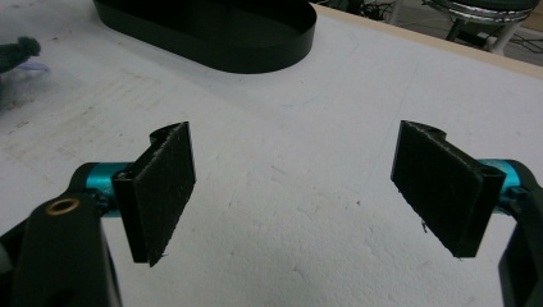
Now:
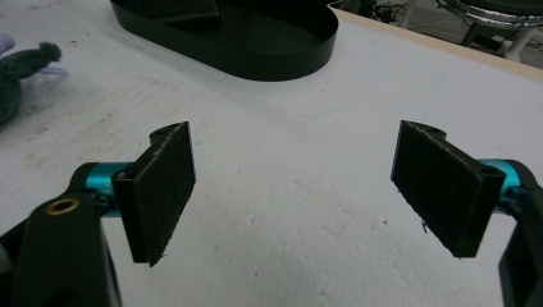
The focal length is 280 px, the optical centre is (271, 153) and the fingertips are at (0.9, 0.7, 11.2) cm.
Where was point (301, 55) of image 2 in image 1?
[280, 47]
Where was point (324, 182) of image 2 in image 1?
[301, 167]
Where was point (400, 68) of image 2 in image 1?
[377, 59]
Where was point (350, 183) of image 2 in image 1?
[325, 167]
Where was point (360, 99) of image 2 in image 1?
[338, 89]
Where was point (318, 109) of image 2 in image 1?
[296, 99]
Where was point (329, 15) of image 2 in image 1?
[308, 9]
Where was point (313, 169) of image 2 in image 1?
[290, 155]
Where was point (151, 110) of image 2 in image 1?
[133, 103]
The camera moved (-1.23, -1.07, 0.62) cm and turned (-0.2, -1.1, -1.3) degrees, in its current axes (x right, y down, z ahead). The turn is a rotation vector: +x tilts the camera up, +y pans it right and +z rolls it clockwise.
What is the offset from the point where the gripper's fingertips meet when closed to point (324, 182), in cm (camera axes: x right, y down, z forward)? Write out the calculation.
Same point in image 1: (301, 167)
Lens distortion: small
Corrected for the turn = (301, 167) rotated by (0.2, 1.1, 1.3) degrees = (306, 167)
Shift in x = 306 - 324 = -18 px
Pixels from centre = 306 - 271 = 35 px
Depth = (focal length * move right - pixels from centre * move ahead) / shift = (280 * (-1.23) - 35 * 0.62) / (-18) = (-344.4 - 21.7) / (-18) = -366.1 / (-18) = 20.3 cm
Right of the camera = (x - centre x) * depth / focal length = (324 - 271) * 20.3 / 280 = 3.8 cm
Down from the camera = (y - centre y) * depth / focal length = (182 - 153) * 20.3 / 280 = 2.1 cm
From the fingertips = (right, down, depth) - fingertips = (3.8, 2.1, 20.3) - (0.9, 0.7, 11.2) = (2.9, 1.4, 9.1) cm
Between the fingers? no
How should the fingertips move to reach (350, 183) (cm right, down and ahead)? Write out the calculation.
Same point in image 1: (325, 167)
Lens distortion: small
Corrected for the turn = (325, 167) rotated by (0.2, 1.1, 1.3) degrees = (330, 167)
Shift in x = 330 - 350 = -20 px
Pixels from centre = 330 - 271 = 59 px
Depth = (focal length * move right - pixels from centre * move ahead) / shift = (280 * (-1.23) - 59 * 0.62) / (-20) = (-344.4 - 36.58) / (-20) = -380.98 / (-20) = 19.0 cm
Right of the camera = (x - centre x) * depth / focal length = (350 - 271) * 19.0 / 280 = 5.4 cm
Down from the camera = (y - centre y) * depth / focal length = (183 - 153) * 19.0 / 280 = 2.0 cm
From the fingertips = (right, down, depth) - fingertips = (5.4, 2.0, 19.0) - (0.9, 0.7, 11.2) = (4.5, 1.3, 7.8) cm
Between the fingers? no
